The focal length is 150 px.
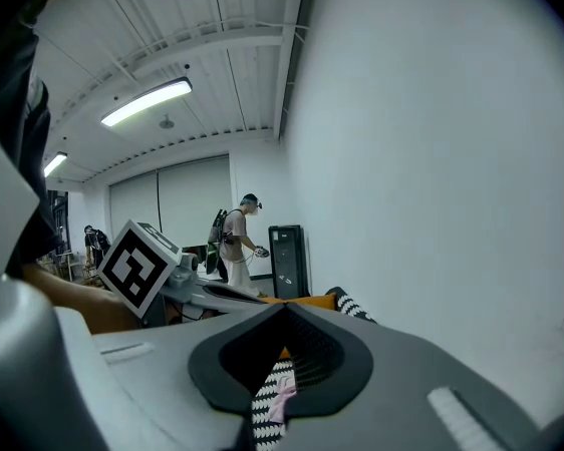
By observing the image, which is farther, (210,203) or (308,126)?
(210,203)

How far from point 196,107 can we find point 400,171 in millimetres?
2476

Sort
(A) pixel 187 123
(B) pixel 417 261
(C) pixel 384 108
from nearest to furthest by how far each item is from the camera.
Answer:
(B) pixel 417 261 → (C) pixel 384 108 → (A) pixel 187 123

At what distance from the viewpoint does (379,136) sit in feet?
1.455

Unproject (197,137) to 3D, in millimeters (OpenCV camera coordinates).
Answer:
(-1535, -1598, 2385)

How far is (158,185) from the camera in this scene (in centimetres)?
260.2

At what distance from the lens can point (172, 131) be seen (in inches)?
79.56

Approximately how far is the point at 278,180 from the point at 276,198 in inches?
12.35

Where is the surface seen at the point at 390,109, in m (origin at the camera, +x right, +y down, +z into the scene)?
(0.345, -0.384, 0.361)

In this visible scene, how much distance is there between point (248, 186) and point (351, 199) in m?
2.142

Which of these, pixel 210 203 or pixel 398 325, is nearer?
pixel 398 325

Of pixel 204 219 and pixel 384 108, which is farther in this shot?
pixel 204 219

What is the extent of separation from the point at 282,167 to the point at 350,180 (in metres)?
2.047

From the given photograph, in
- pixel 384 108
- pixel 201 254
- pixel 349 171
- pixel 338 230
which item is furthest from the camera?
pixel 201 254

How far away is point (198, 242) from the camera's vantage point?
276.8 centimetres

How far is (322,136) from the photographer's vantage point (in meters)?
0.951

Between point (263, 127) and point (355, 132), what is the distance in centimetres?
237.4

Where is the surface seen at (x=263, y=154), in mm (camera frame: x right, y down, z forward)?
(-329, -1237, 2540)

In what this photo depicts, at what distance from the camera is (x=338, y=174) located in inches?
31.56

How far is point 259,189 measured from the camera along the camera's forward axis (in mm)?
2563

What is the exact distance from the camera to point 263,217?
2.586 m

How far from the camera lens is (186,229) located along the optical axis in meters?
2.724

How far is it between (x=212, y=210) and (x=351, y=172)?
2.606 meters
